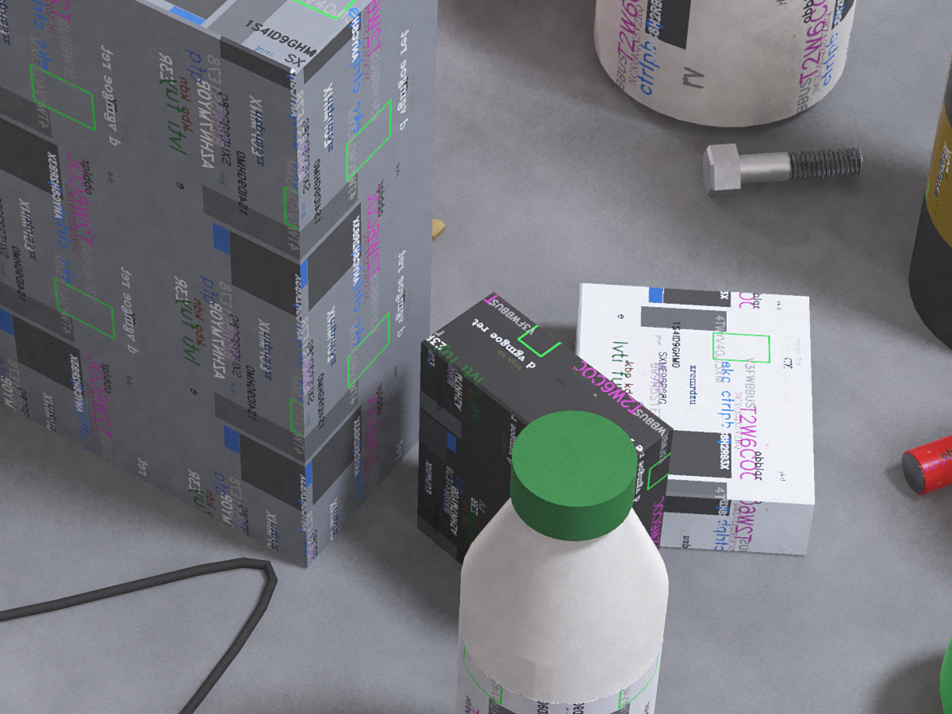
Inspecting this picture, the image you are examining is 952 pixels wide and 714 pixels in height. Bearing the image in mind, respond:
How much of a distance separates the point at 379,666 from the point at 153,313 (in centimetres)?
12.1

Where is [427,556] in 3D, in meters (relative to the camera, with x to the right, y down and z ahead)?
(-0.015, 0.060, 0.883)

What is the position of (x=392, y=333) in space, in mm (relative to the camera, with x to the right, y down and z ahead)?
(-24, -7, 857)

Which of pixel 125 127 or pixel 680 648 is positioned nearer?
pixel 125 127

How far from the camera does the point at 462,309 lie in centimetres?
95.1

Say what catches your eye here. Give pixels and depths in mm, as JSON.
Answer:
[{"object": "bottle", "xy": [563, 582], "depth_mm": 712}, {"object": "bolt", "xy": [773, 166], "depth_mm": 983}]

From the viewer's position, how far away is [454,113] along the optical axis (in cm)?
101.3

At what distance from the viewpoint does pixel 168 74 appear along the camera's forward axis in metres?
0.760

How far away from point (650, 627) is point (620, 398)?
102mm

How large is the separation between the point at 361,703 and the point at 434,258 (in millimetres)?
179

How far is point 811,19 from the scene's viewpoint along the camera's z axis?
0.977 meters

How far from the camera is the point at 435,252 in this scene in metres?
0.968

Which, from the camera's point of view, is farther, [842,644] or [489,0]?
[489,0]

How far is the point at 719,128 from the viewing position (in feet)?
3.318

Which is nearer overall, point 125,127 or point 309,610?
point 125,127

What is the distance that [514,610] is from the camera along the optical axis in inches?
28.34

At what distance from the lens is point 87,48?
2.536ft

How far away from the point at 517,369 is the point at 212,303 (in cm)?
8.7
